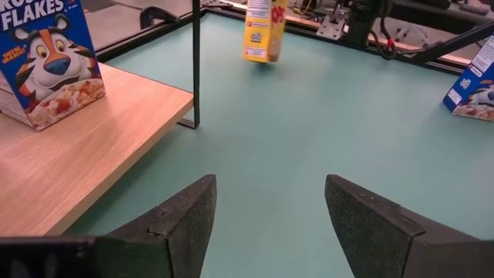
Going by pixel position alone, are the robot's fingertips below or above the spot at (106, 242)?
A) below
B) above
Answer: B) above
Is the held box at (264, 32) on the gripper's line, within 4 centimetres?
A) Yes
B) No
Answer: B) No
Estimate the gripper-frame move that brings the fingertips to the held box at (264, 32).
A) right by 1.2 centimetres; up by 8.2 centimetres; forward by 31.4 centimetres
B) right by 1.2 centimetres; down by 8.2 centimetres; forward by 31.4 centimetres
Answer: A) right by 1.2 centimetres; up by 8.2 centimetres; forward by 31.4 centimetres
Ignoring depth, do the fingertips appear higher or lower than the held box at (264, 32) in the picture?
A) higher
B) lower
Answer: B) lower
